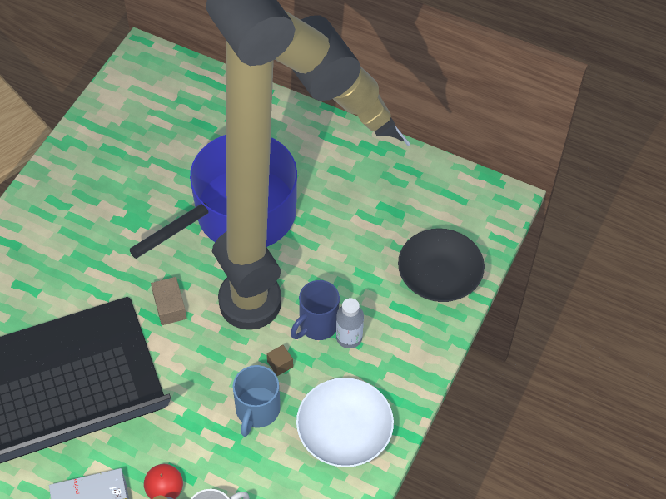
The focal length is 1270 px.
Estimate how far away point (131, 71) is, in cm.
264.0
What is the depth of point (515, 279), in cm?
278.5
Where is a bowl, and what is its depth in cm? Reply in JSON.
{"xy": [440, 264], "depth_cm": 239.0}
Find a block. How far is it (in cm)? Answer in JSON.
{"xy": [280, 360], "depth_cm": 224.5}
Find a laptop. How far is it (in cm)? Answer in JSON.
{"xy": [74, 378], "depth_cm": 224.5}
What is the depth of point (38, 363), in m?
2.262
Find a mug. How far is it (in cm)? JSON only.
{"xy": [317, 311], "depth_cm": 233.3}
